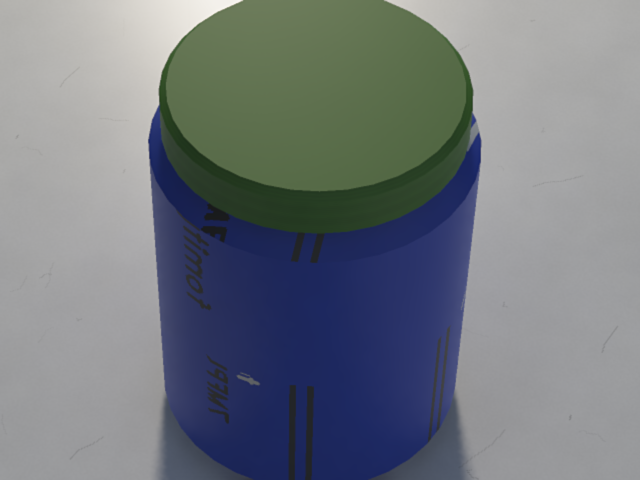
What's the distance to the jar seen at (313, 234) from the camera position (cm)? Roughly 46.6 cm from the viewpoint.
What's the distance to the point at (388, 218) from the camera position (cm)? Roughly 46.6 cm from the viewpoint.
What's the distance to the point at (145, 131) from the camera position (cm)? Roughly 64.6 cm from the viewpoint.
